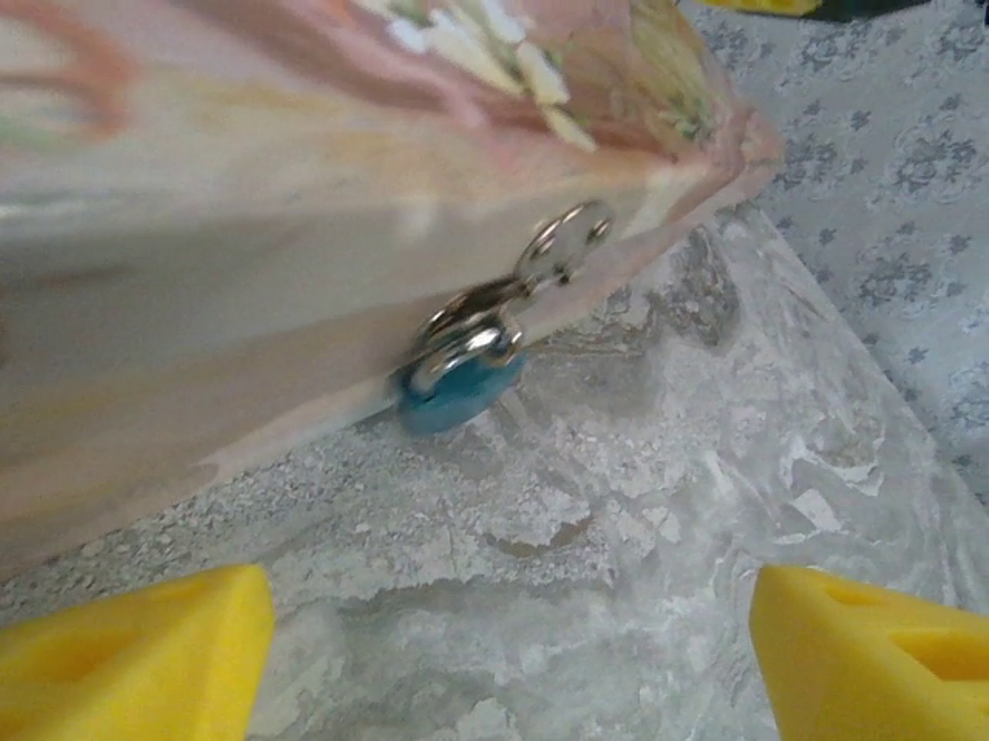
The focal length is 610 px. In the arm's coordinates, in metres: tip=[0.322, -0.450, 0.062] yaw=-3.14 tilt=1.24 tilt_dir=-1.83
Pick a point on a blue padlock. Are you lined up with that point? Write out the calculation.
Blue padlock: at (461, 389)
Going straight down, the gripper lands at: (382, 658)
Gap right in the picture ≈ -0.008 m, ignoring height (the point only appears right of the landing spot because of the viewpoint)
Gap up in the picture ≈ 0.041 m
Picture right, in the arm's axes = (cos(yaw), sin(yaw)) = (cos(-3.14), sin(-3.14)) = (-1.000, -0.002)
Picture up, in the arm's axes = (-sin(yaw), cos(yaw)) = (0.002, -1.000)
Move = gap right × picture right + gap up × picture up = -0.008 × (-1.000, -0.002) + 0.041 × (0.002, -1.000) = (0.008, -0.041) m
Target = tip + move = (0.322, -0.450) + (0.008, -0.041) = (0.330, -0.491) m
Length of the move = √(0.008² + (-0.041)²) = 0.042 m
Lined up (within 0.02 m)? 0.042 ≥ 0.02, so no
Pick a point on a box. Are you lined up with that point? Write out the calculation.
Box: at (232, 232)
Going straight down, the gripper lands at: (382, 658)
Gap right in the picture ≈ -0.056 m
Gap up in the picture ≈ 0.003 m
Picture right, in the arm's axes = (cos(yaw), sin(yaw)) = (cos(-3.14), sin(-3.14)) = (-1.000, -0.002)
Picture up, in the arm's axes = (-sin(yaw), cos(yaw)) = (0.002, -1.000)
Move = gap right × picture right + gap up × picture up = -0.056 × (-1.000, -0.002) + 0.003 × (0.002, -1.000) = (0.056, -0.003) m
Target = tip + move = (0.322, -0.450) + (0.056, -0.003) = (0.378, -0.453) m
Length of the move = √(0.056² + (-0.003)²) = 0.056 m
Lined up (within 0.02 m)? 0.056 ≥ 0.02, so no
